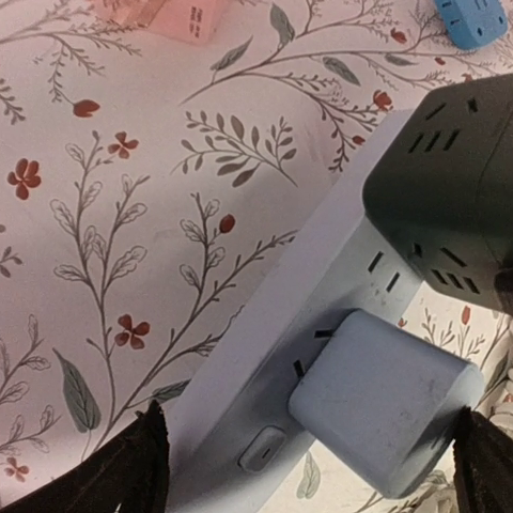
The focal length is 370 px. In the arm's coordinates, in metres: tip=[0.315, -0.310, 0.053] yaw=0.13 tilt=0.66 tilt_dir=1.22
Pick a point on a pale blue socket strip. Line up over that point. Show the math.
Pale blue socket strip: pixel (260, 374)
Where the gripper would land: (311, 436)
Gap right in the image ≈ -0.013 m
Gap up in the image ≈ 0.018 m
Image right, in the arm's axes = (cos(yaw), sin(yaw)) = (cos(0.13), sin(0.13)) = (0.992, 0.130)
Image up, in the arm's axes = (-sin(yaw), cos(yaw)) = (-0.130, 0.992)
Move = gap right * image right + gap up * image up = -0.013 * (0.992, 0.130) + 0.018 * (-0.130, 0.992) = (-0.015, 0.016) m
Target = tip + move = (0.315, -0.310) + (-0.015, 0.016) = (0.300, -0.294) m
Length of the move = sqrt((-0.015)^2 + 0.016^2) = 0.022 m
Lined up before moving (within 0.02 m)? 0.022 >= 0.02, so no
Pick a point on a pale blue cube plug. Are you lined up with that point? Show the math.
Pale blue cube plug: pixel (383, 412)
Where the gripper would land: (311, 436)
Gap right in the image ≈ 0.013 m
Gap up in the image ≈ 0.010 m
Image right, in the arm's axes = (cos(yaw), sin(yaw)) = (cos(0.13), sin(0.13)) = (0.992, 0.130)
Image up, in the arm's axes = (-sin(yaw), cos(yaw)) = (-0.130, 0.992)
Move = gap right * image right + gap up * image up = 0.013 * (0.992, 0.130) + 0.010 * (-0.130, 0.992) = (0.012, 0.012) m
Target = tip + move = (0.315, -0.310) + (0.012, 0.012) = (0.327, -0.298) m
Length of the move = sqrt(0.012^2 + 0.012^2) = 0.017 m
Lined up (within 0.02 m)? 0.017 < 0.02, so yes
